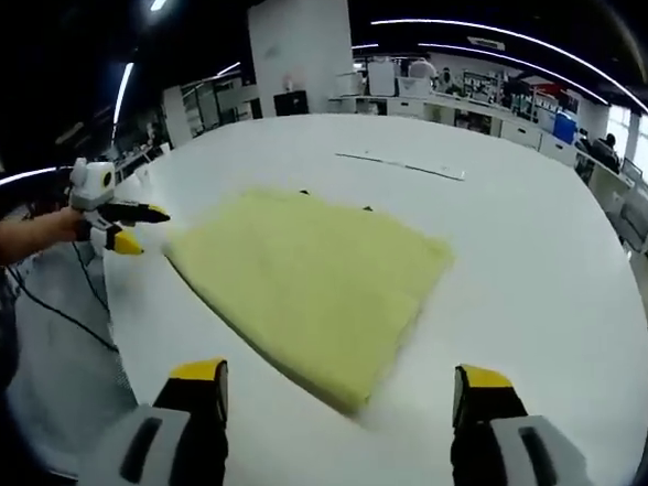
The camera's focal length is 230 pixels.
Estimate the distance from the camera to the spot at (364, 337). About 18.0cm.
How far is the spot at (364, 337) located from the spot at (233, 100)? About 701.2cm.
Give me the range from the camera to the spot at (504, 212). About 29.7cm.
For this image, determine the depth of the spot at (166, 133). About 449.2cm.
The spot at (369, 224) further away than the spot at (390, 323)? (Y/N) Y.
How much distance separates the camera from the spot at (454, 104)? About 185.7cm.
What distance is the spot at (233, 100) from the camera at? About 526.7cm.
